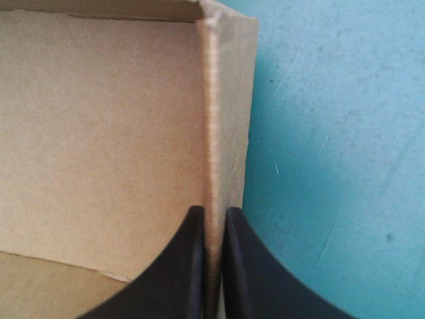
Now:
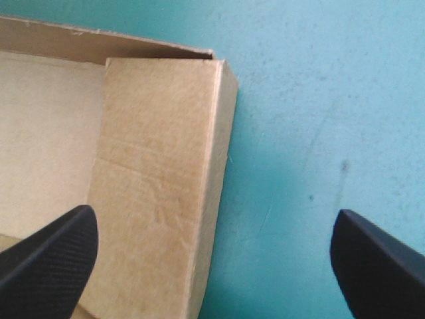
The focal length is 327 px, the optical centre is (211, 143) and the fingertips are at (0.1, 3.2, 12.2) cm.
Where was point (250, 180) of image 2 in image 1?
[301, 203]
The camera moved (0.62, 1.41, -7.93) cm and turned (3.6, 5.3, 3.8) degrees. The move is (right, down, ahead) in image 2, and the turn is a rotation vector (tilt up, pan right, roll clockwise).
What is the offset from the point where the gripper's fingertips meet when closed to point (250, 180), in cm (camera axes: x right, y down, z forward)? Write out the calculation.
Same point in image 1: (301, 203)
Lens distortion: small
Corrected for the turn = (301, 203) rotated by (-3.6, -5.3, -3.8) degrees = (275, 218)
Disparity in y = 218 - 180 = 38 px
Pixels from centre = 218 - 143 = 75 px
Depth = (focal length * move down - pixels from centre * move ahead) / disparity = (327 * 1.41 - 75 * (-7.93)) / 38 = (461.07 - (-594.75)) / 38 = 1055.82 / 38 = 27.8 cm
Right of the camera = (x - centre x) * depth / focal length = (250 - 211) * 27.8 / 327 = 3.3 cm
Down from the camera = (y - centre y) * depth / focal length = (180 - 143) * 27.8 / 327 = 3.1 cm
From the fingertips = (right, down, depth) - fingertips = (3.3, 3.1, 27.8) - (0.1, 3.2, 12.2) = (3.2, -0.1, 15.6) cm
If I closed now, would that point be between the fingertips? no
